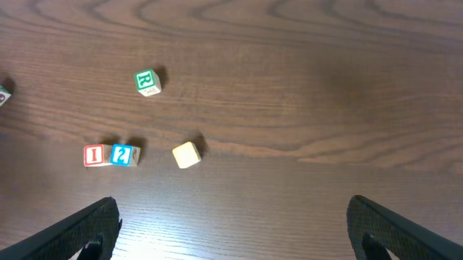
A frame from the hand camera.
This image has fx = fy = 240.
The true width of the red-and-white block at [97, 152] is 3.7 cm.
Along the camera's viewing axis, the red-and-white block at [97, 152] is 34.9 cm out.
